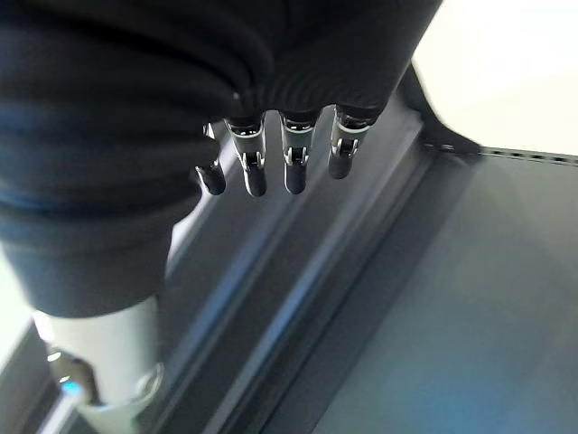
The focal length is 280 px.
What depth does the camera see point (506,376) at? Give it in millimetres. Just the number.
325
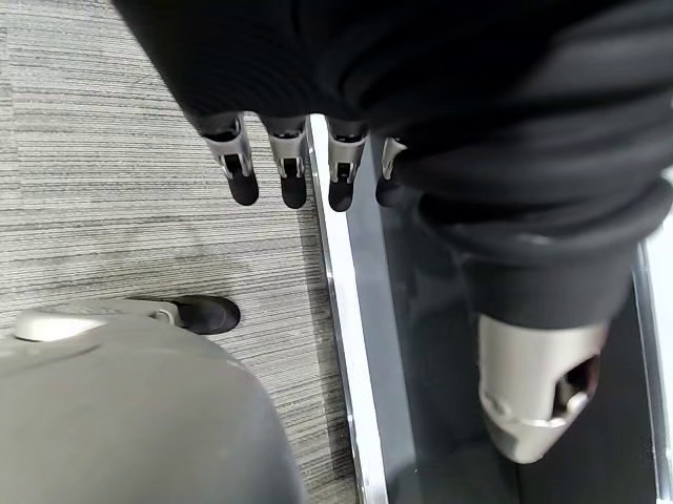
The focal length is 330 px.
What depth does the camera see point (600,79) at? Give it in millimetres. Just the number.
36
